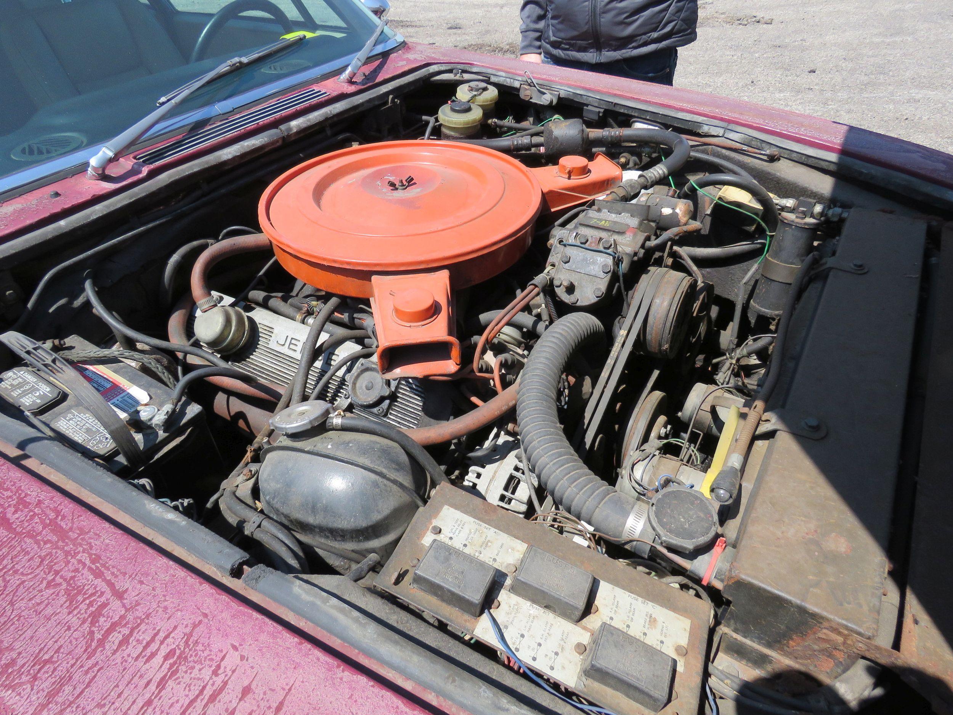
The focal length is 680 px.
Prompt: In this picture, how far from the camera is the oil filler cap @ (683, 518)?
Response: Approximately 698 mm.

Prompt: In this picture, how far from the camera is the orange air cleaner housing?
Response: Approximately 969 mm.

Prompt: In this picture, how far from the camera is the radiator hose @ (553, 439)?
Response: Approximately 807 mm.

